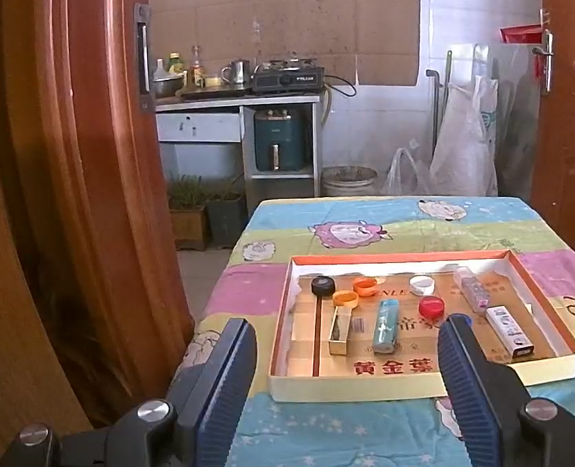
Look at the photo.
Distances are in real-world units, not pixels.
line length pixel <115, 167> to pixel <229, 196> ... 1.77 metres
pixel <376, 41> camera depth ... 2.07 metres
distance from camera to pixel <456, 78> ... 2.08 metres
